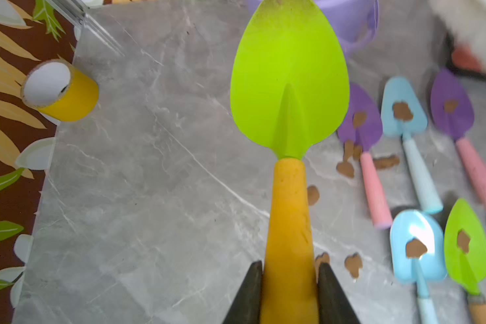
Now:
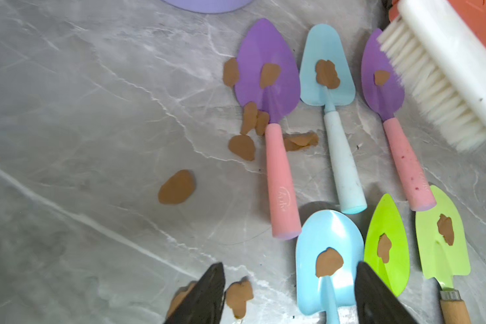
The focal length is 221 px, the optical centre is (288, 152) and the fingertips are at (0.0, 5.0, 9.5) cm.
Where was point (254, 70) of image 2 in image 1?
[348, 118]
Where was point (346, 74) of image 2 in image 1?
[417, 108]
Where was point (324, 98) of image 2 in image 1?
[401, 129]
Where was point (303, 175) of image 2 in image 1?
[390, 186]
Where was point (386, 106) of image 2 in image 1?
[457, 128]
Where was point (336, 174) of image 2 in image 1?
[415, 184]
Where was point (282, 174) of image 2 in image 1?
[375, 186]
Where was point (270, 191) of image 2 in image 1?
[368, 198]
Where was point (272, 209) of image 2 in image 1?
[370, 210]
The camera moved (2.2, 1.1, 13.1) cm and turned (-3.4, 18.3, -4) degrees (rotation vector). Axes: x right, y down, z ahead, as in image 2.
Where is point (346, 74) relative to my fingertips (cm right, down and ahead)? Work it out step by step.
In image 1: (417, 108)
Lens distortion: small
Without the rotation = (417, 108) rotated by (3.4, -18.3, 4) degrees = (339, 106)
Shift in y = 106 − 74 = 32 px
Pixels from centre = 106 − 152 = -46 px
Depth = (focal length × move down − pixels from centre × move ahead) / shift = (221 × 1.1 − (-46) × 13.1) / 32 = (243.1 − (-602.6)) / 32 = 845.7 / 32 = 26.4 cm
Right of the camera ≈ 6.9 cm
Down from the camera ≈ -8.7 cm
From the fingertips = (right, down, depth) − fingertips = (6.9, -8.7, 26.4) − (0.0, 5.0, 9.5) = (6.9, -13.7, 16.9) cm
Between the fingers? no
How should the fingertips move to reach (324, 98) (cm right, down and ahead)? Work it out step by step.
In image 1: (401, 129)
Lens distortion: small
Without the rotation = (401, 129) rotated by (3.4, -18.3, 4) degrees = (324, 123)
Shift in y = 123 − 98 = 25 px
Pixels from centre = 123 − 152 = -29 px
Depth = (focal length × move down − pixels from centre × move ahead) / shift = (221 × 1.1 − (-29) × 13.1) / 25 = (243.1 − (-379.9)) / 25 = 623 / 25 = 24.9 cm
Right of the camera ≈ 4.1 cm
Down from the camera ≈ -5.7 cm
From the fingertips = (right, down, depth) − fingertips = (4.1, -5.7, 24.9) − (0.0, 5.0, 9.5) = (4.1, -10.7, 15.4) cm
Between the fingers? no
